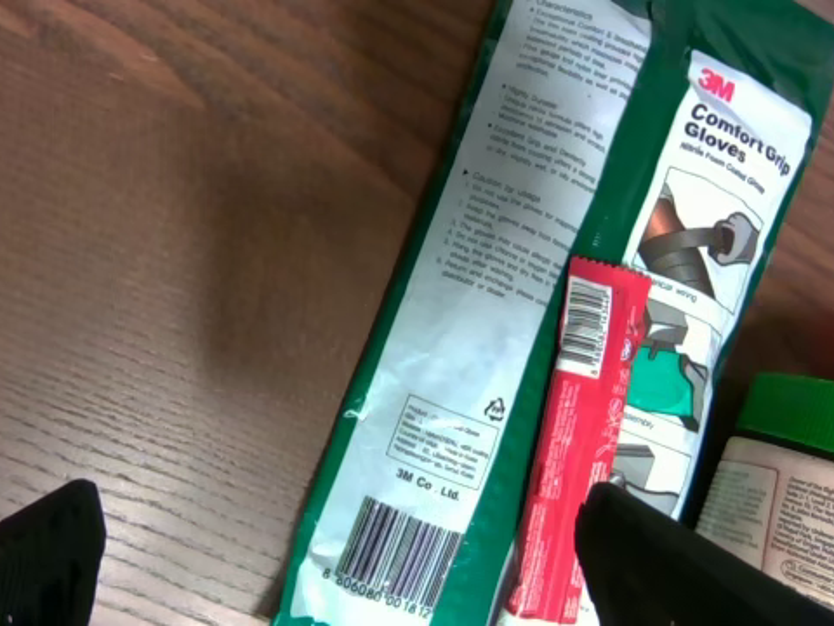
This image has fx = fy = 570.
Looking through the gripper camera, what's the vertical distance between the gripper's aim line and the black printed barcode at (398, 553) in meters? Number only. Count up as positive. -0.086
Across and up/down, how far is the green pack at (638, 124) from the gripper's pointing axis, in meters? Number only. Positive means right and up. 0.108, 0.045
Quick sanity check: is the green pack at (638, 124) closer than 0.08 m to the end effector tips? no
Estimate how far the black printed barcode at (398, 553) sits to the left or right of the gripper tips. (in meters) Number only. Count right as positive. 0.022
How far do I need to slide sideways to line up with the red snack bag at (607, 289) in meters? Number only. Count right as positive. 0.095
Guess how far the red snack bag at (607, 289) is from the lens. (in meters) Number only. 0.196
